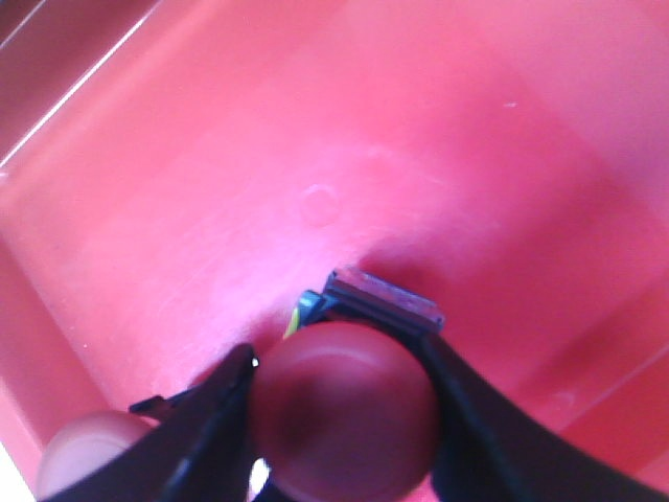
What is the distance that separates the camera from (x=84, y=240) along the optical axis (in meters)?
0.198

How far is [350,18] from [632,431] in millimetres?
157

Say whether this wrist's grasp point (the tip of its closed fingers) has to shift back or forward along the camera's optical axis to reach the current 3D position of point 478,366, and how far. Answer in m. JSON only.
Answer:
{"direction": "forward", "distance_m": 0.047}

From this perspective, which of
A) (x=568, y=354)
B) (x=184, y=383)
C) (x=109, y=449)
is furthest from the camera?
(x=184, y=383)

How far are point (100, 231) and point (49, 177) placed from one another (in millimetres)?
32

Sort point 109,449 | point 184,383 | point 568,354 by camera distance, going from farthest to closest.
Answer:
point 184,383 → point 568,354 → point 109,449

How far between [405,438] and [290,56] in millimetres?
142

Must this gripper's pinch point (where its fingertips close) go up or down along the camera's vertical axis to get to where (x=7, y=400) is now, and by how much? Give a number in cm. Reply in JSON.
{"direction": "down", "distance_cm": 2.3}

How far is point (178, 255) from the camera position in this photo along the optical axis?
0.190m

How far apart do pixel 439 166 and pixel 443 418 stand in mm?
98

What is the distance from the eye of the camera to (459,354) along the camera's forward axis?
0.545 feet

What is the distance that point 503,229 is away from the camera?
0.166 m

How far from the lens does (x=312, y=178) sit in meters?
0.181

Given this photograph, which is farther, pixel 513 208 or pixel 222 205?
pixel 222 205

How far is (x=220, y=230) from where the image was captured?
0.613ft

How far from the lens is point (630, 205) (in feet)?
0.520

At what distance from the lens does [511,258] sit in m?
0.165

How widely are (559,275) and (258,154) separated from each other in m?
0.110

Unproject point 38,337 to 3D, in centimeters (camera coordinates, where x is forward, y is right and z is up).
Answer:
(19.5, -11.3, -3.7)

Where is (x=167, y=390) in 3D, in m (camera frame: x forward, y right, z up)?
(0.186, -0.062, -0.054)

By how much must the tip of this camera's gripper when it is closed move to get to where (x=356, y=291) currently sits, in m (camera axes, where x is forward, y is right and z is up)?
(0.004, 0.004, 0.020)

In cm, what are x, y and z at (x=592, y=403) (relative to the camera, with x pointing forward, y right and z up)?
(15.6, 7.7, -4.9)

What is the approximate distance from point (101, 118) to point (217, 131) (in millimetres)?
49

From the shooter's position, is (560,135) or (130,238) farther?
(130,238)

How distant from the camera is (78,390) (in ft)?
0.629

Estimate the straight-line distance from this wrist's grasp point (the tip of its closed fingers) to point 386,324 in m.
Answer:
0.016

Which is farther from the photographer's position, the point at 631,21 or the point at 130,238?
the point at 130,238
